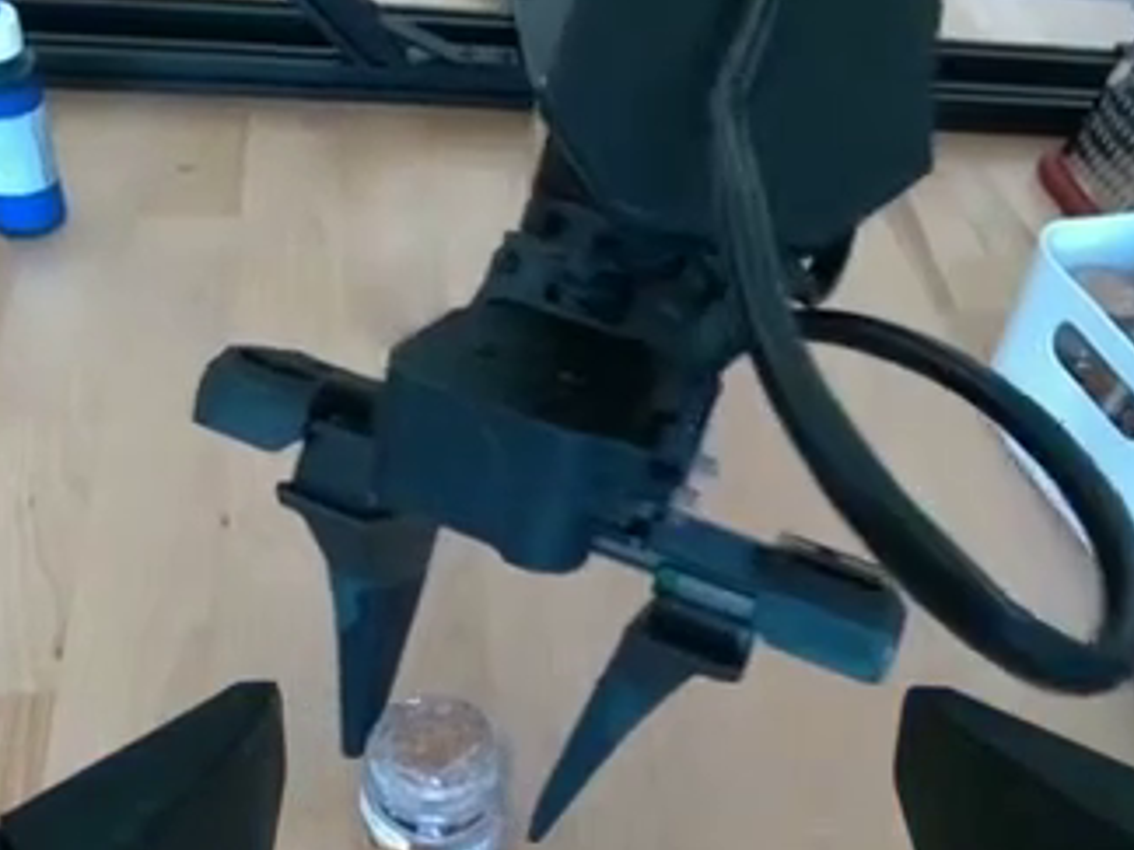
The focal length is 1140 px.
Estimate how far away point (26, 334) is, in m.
0.470
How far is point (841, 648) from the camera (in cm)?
25.5
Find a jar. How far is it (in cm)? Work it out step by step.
Pixel: (428, 788)
Endpoints: (362, 792), (502, 792)
Size in pixels = 502 - 362 = 140 px
True size ~ 3.7 cm
Distance from the camera = focal length * true size / size in pixels = 1140 * 3.7 / 140 = 30.1 cm
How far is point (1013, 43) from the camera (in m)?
0.688
